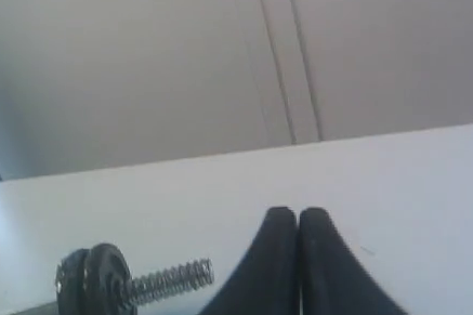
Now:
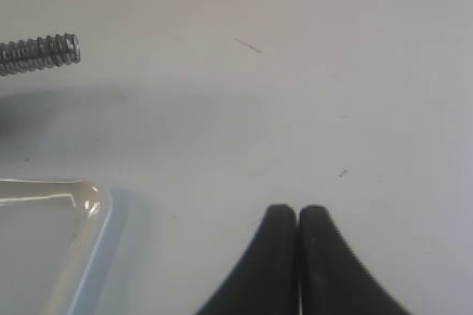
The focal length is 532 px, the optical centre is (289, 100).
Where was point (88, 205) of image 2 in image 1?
out of view
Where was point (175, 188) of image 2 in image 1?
out of view
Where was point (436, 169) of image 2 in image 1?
out of view
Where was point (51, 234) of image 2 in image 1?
out of view
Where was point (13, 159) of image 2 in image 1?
out of view
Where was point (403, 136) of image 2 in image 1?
out of view
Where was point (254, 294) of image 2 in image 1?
on the gripper
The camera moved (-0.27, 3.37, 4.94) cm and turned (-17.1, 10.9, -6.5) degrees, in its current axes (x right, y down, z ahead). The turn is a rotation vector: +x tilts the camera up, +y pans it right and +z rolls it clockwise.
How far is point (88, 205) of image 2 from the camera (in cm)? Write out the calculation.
Match in image 1: out of view, so can't triangulate
Depth ≈ 28.0 cm
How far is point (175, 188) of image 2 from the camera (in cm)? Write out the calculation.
Match in image 1: out of view, so can't triangulate
Depth ≈ 29.1 cm
